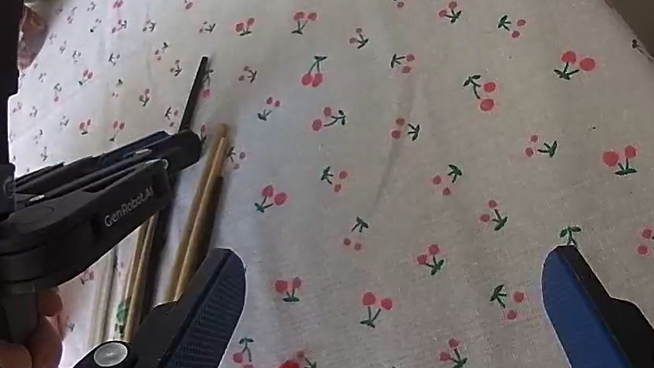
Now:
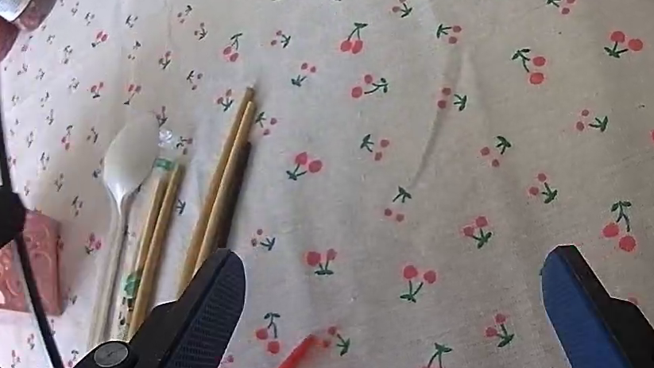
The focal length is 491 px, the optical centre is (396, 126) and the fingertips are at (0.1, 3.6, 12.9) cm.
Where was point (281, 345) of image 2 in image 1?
out of view
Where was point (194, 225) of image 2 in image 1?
[174, 257]
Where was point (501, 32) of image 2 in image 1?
[453, 59]
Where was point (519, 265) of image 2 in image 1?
[470, 292]
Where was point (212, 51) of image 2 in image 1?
[187, 87]
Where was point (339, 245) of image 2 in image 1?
[303, 274]
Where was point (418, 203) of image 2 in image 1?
[374, 232]
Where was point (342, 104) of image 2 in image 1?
[304, 137]
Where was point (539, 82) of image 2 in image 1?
[490, 108]
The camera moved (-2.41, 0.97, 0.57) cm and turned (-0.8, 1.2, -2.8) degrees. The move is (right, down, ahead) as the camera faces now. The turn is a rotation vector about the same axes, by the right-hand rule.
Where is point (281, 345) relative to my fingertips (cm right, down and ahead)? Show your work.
Same point in image 1: out of view, so can't triangulate
Estimated depth: about 19.0 cm
Right of the camera: about -4.9 cm
Down from the camera: about 9.3 cm
Offset = (right, down, depth) - fingertips = (-4.9, 9.3, 19.0) - (0.1, 3.6, 12.9) = (-5.0, 5.7, 6.1) cm
Between the fingers? no
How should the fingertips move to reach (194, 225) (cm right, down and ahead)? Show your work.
Same point in image 1: (174, 257)
Lens distortion: too large to triangulate
Estimated depth: about 22.5 cm
Right of the camera: about -10.0 cm
Down from the camera: about 4.9 cm
Offset = (right, down, depth) - fingertips = (-10.0, 4.9, 22.5) - (0.1, 3.6, 12.9) = (-10.1, 1.3, 9.6) cm
Between the fingers? no
